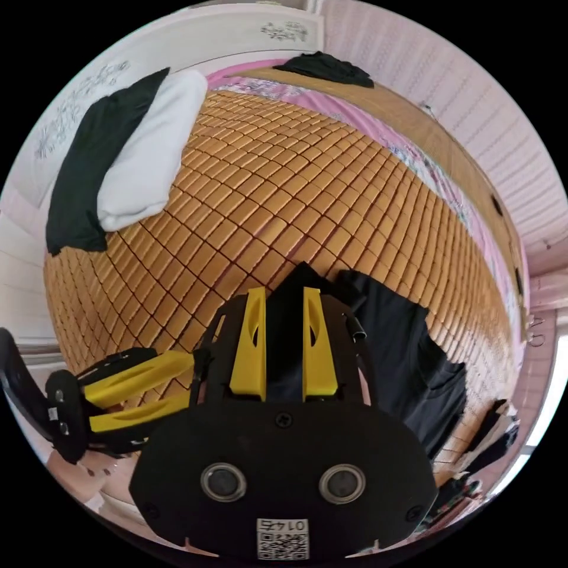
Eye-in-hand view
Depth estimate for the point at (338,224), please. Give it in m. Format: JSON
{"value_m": 0.207}
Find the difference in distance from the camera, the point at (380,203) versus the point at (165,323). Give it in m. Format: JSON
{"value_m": 0.048}
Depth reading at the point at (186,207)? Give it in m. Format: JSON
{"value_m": 0.195}
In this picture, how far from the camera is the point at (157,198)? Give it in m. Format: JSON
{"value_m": 0.159}
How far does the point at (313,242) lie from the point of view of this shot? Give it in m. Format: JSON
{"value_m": 0.199}
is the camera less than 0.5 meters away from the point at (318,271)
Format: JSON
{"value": true}
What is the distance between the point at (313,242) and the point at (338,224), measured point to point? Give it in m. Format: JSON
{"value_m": 0.048}
